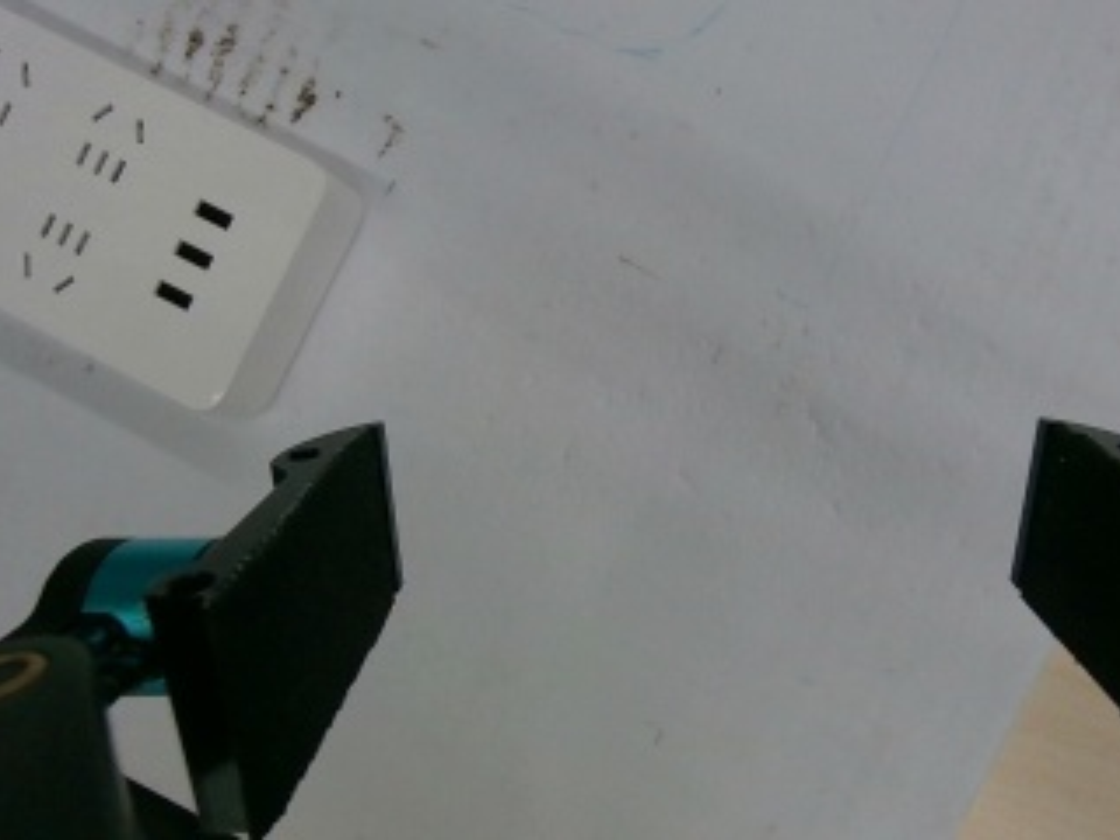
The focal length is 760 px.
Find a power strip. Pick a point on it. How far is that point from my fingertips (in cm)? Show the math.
Where the fingertips would meet: pixel (685, 463), depth: about 11.2 cm
Power strip: pixel (92, 201), depth: about 23.7 cm
Forward = object depth - fingertip depth = 23.7 - 11.2 = 12.5 cm
Right of the fingertips: about -17.6 cm
Down from the fingertips: about -7.5 cm
Total distance = sqrt(forward^2 + right^2 + down^2) = sqrt(12.5^2 + (-17.6)^2 + (-7.5)^2) = 22.9 cm
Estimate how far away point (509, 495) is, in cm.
25.9
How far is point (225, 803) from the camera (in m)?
0.07
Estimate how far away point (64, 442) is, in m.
0.27
